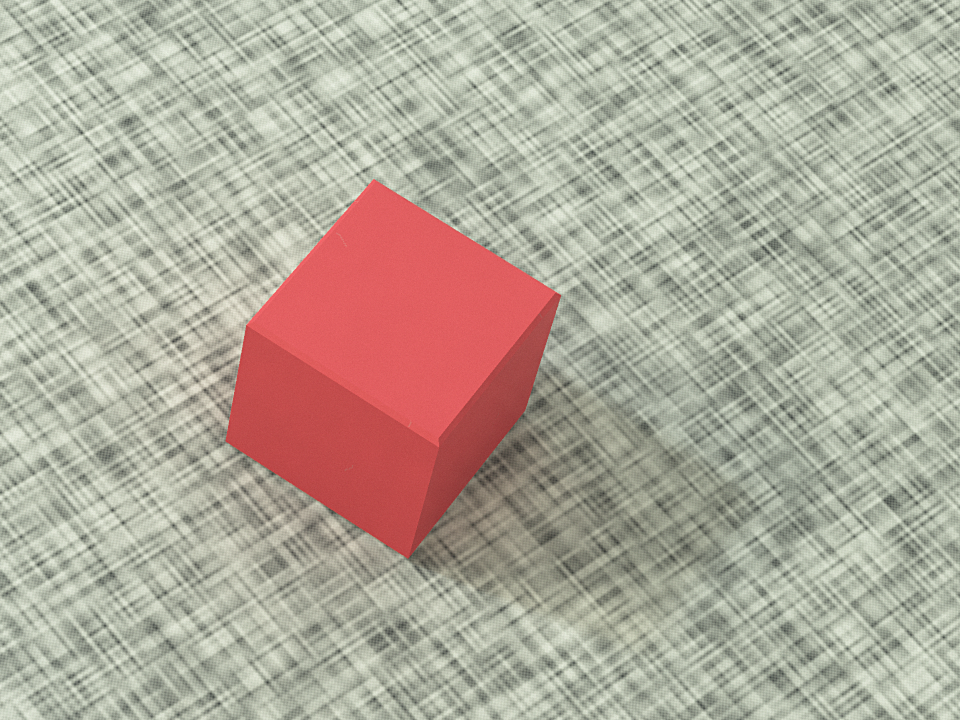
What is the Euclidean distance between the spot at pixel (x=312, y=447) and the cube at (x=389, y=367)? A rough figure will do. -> 4 cm.
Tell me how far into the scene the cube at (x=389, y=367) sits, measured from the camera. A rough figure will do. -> 85 cm.
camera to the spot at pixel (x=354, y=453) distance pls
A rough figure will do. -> 87 cm.
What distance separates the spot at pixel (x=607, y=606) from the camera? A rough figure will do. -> 89 cm.
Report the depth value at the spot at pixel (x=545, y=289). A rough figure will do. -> 88 cm.
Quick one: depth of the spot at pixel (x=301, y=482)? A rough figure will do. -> 89 cm.
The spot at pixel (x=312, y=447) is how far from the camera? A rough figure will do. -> 88 cm.
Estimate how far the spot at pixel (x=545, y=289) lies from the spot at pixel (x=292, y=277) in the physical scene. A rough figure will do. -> 7 cm.
